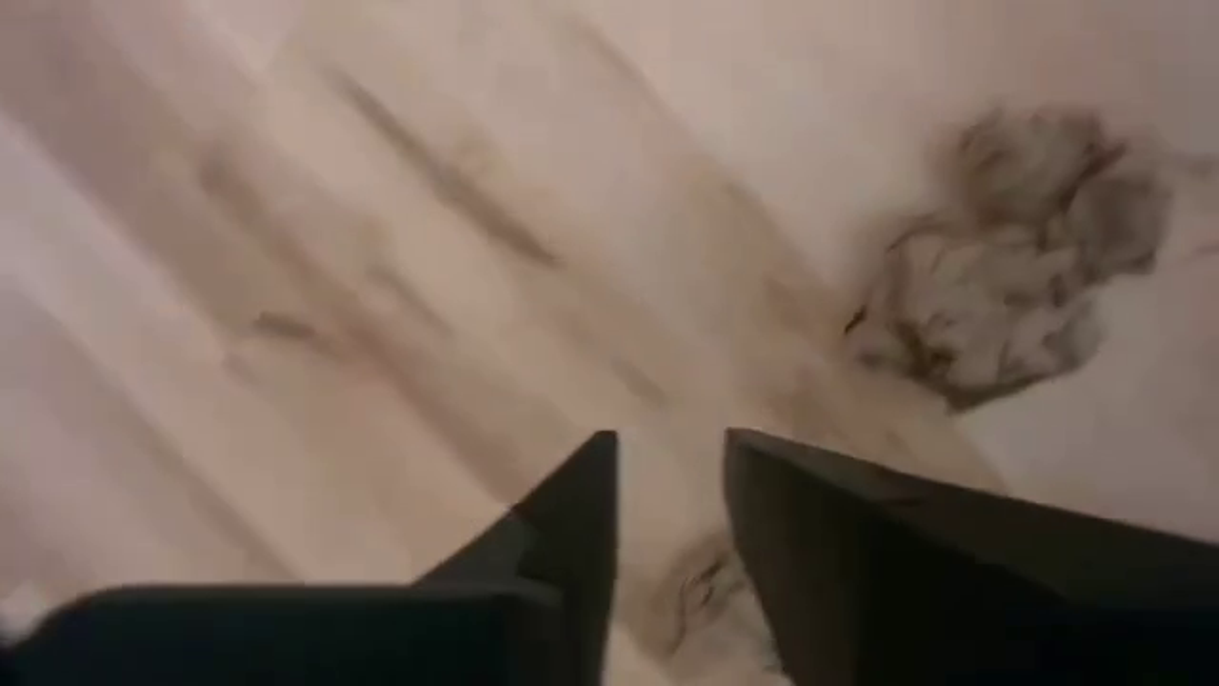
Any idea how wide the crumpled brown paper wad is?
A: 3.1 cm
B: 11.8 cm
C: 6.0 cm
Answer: C
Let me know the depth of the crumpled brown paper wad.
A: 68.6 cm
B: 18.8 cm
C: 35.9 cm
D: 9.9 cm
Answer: B
